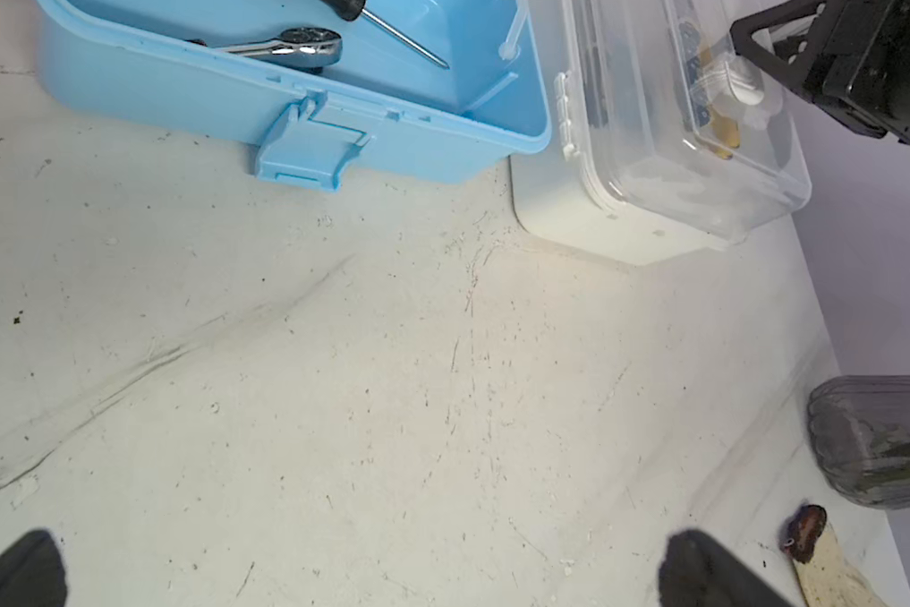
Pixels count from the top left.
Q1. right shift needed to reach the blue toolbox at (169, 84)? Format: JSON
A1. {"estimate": false}

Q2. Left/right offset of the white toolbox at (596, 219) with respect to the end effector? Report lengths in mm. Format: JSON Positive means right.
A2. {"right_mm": 147}

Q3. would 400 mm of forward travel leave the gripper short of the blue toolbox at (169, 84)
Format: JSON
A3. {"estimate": false}

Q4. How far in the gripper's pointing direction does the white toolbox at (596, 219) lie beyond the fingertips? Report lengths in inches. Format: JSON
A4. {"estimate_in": 11.5}

